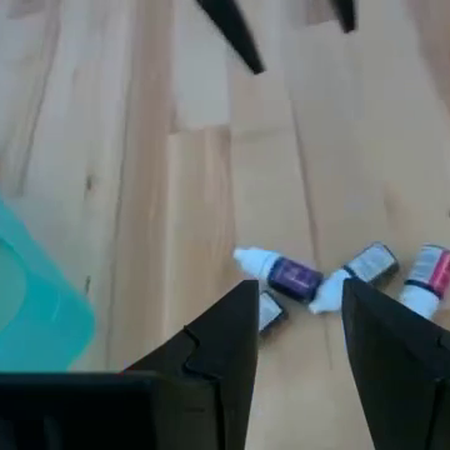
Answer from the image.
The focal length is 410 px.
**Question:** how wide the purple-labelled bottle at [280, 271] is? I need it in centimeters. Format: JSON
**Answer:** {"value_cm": 1.6}

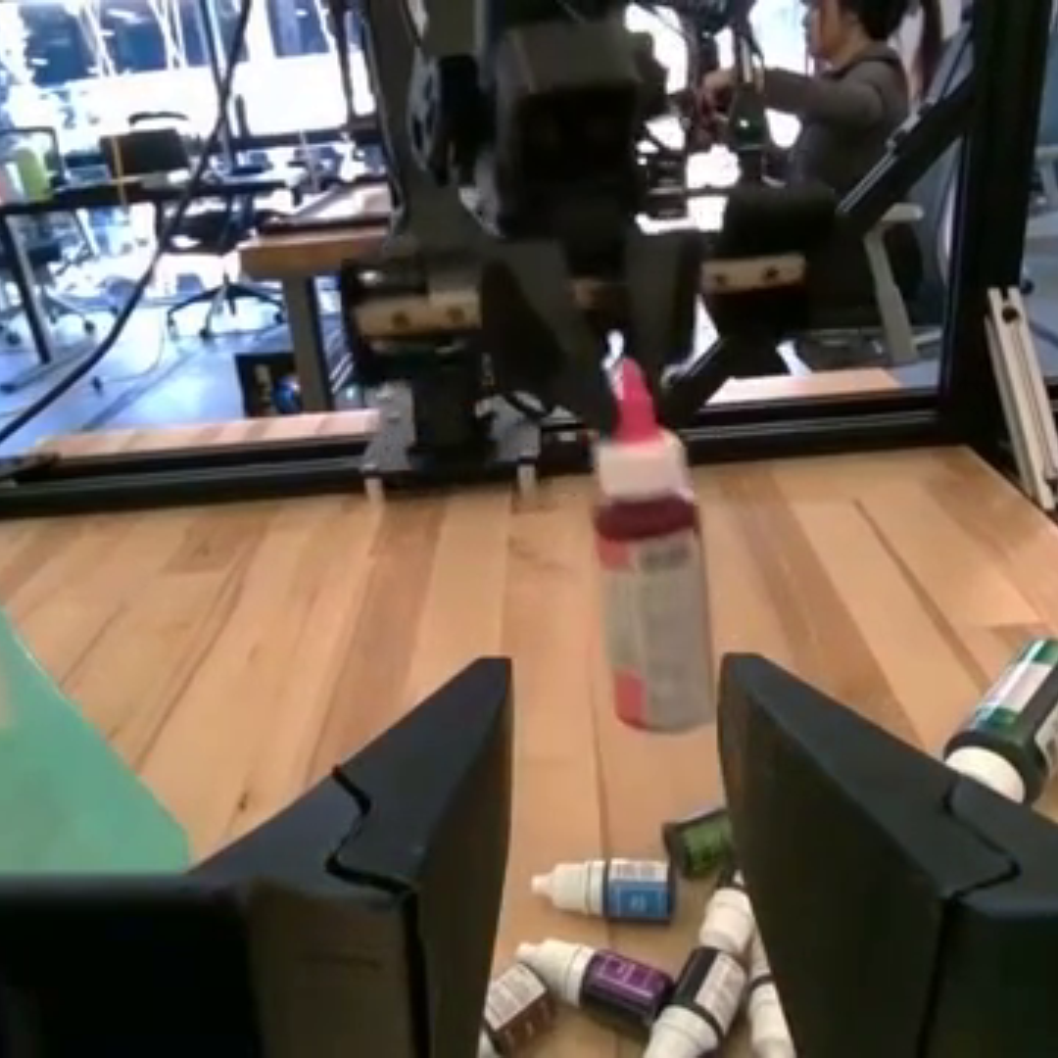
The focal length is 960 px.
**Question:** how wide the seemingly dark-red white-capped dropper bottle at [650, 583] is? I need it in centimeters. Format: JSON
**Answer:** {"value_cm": 3.2}

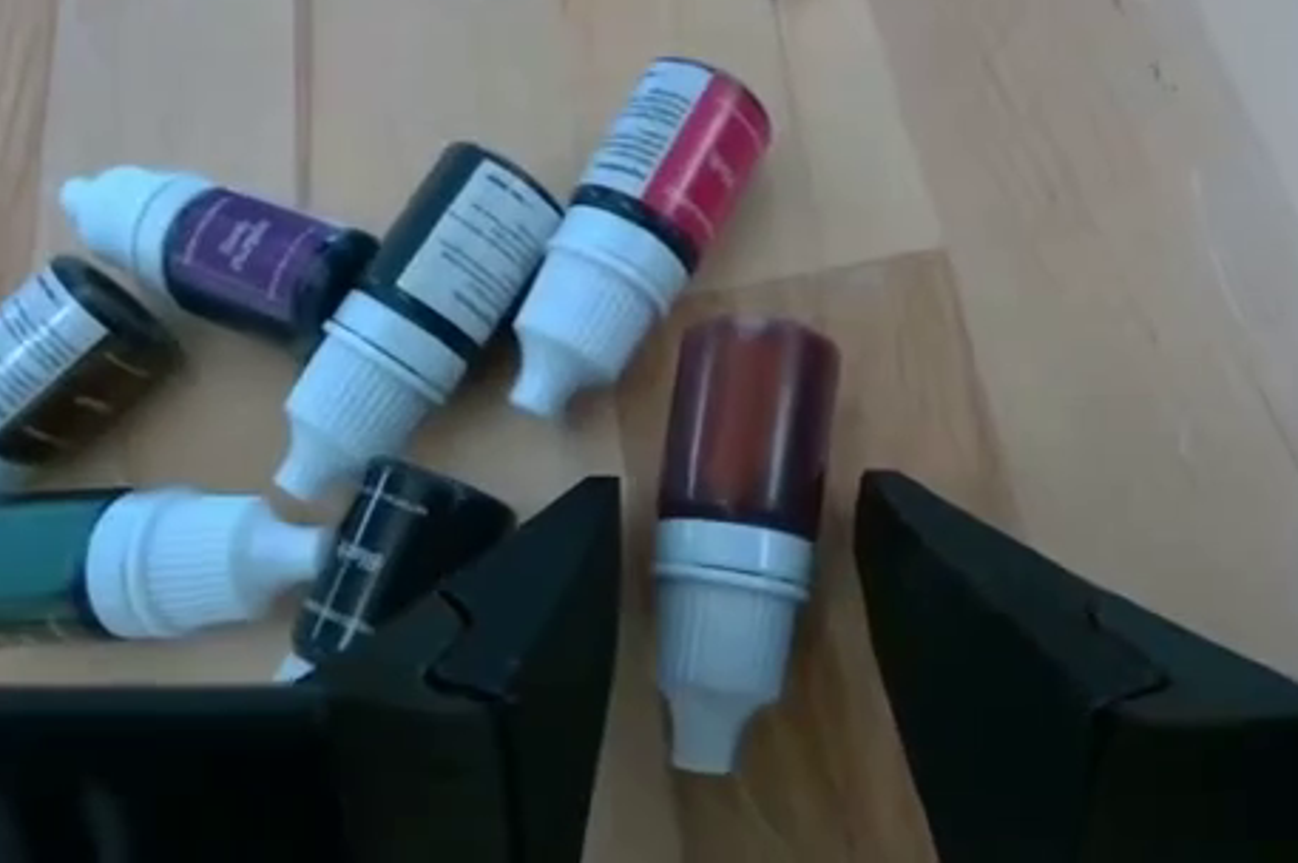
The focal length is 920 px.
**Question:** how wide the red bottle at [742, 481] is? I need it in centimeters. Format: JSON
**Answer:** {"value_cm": 1.7}

